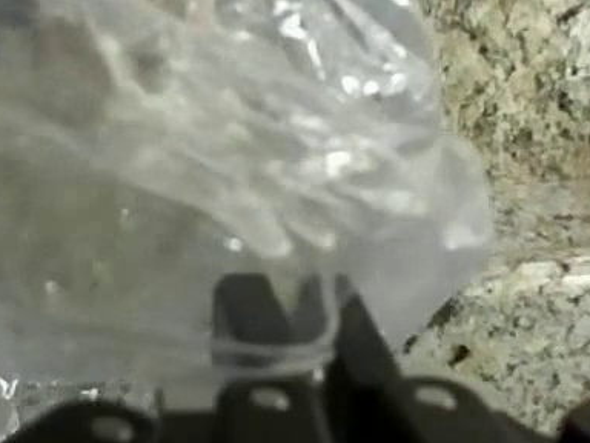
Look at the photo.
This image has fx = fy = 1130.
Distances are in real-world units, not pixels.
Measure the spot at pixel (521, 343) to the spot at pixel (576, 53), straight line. Approx. 16.3 cm.
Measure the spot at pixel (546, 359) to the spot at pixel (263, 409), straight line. Approx. 42.8 cm.
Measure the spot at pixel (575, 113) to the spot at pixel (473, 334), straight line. Approx. 15.6 cm.
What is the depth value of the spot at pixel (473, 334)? Approx. 52.3 cm.
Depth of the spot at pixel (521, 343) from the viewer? Approx. 53.0 cm.
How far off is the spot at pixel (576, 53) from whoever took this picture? Approx. 60.4 cm.
